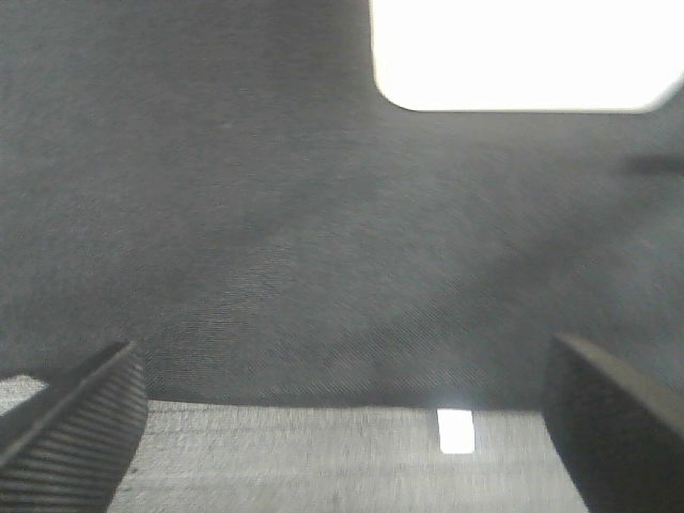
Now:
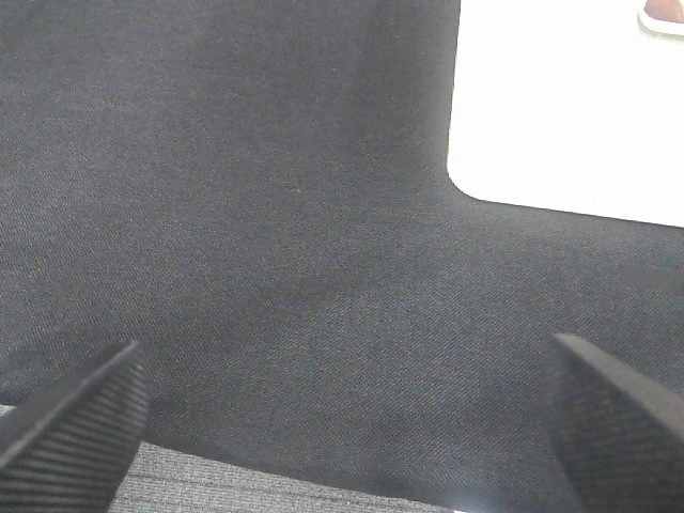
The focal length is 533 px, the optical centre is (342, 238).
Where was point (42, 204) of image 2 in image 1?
out of view
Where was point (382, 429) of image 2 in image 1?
[340, 348]
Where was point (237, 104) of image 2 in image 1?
[149, 38]
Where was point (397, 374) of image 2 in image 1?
[349, 296]
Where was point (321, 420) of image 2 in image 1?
[281, 350]
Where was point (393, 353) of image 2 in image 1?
[343, 276]
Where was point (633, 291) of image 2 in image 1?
[566, 181]
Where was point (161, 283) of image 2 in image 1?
[102, 242]
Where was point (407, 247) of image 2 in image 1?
[346, 169]
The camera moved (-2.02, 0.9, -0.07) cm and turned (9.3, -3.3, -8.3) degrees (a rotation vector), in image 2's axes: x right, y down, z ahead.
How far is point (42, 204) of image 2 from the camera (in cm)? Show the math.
In image 1: out of view, so can't triangulate
Depth ≈ 41.9 cm
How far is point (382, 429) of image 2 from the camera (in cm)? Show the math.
In image 1: (340, 348)
Lens distortion: small
Without the rotation = (340, 348) rotated by (-9.3, 3.3, 8.3) degrees = (348, 443)
Parallax in x = 348 - 382 = -34 px
Pixels from centre = 348 - 342 = 6 px
Depth = (focal length × move right - pixels from centre × move ahead) / parallax = (533 × (-2.02) - 6 × (-0.07)) / (-34) = (-1076.66 - (-0.42)) / (-34) = -1076.24 / (-34) = 31.7 cm
